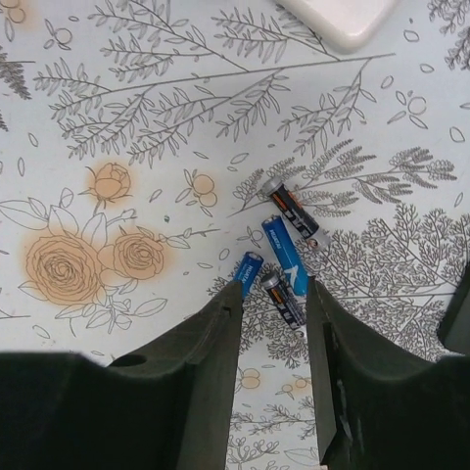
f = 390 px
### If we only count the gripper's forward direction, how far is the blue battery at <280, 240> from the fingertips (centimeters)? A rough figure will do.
4 cm more.

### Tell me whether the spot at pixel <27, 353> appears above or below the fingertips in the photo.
The spot at pixel <27, 353> appears below the fingertips in the photo.

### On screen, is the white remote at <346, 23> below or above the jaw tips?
In the 2D image, the white remote at <346, 23> is above the jaw tips.

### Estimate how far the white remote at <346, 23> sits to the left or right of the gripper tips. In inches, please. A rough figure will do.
1 in right, approximately.

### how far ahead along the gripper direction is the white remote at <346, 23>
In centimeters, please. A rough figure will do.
The white remote at <346, 23>: 8 cm.

